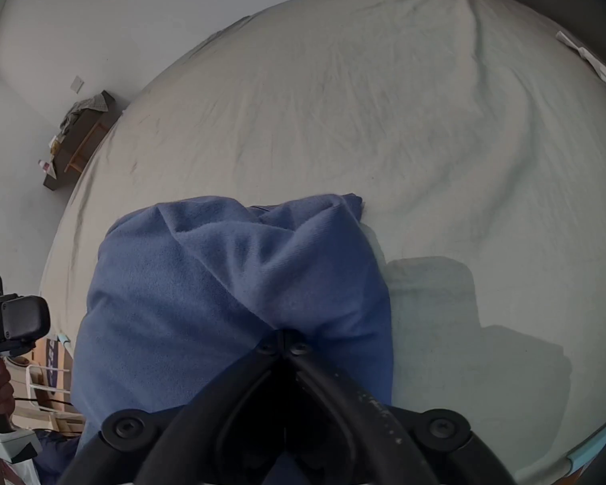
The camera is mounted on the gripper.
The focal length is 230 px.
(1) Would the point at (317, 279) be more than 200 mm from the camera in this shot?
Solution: no
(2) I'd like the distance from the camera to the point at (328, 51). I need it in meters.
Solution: 0.237 m
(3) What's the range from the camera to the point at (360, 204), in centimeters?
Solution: 13.5 cm
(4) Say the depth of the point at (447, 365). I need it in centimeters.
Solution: 8.7 cm
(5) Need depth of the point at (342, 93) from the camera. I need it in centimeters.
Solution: 18.6 cm
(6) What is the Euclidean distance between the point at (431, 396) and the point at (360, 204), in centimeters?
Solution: 11.5 cm
